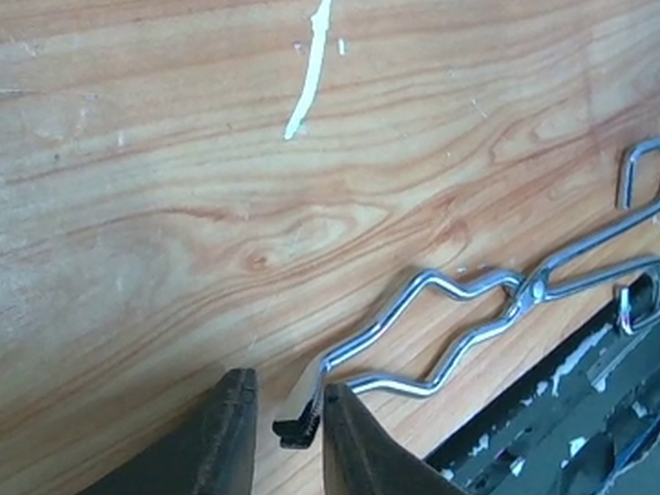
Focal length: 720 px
Give the depth of the spot at (372, 324) relative to the camera. [centimeters] Answer in a sentence.
It's about 17.9 cm away.

How far does the spot at (19, 457) sit from the spot at (547, 304) in centimeters? Tell me briefly.
Best guess: 18.1 cm.

What distance separates the spot at (112, 337) from the camera in centimeters? Tell me briefly.
Close to 12.7 cm.

If I'm looking through this camera, how far away is the spot at (547, 304) in centimeters? Tell me briefly.
About 24.5 cm.

As seen in the photo, which lies farther from the camera: the spot at (0, 101) or the spot at (223, 212)? Answer in a sentence.
My answer is the spot at (223, 212).

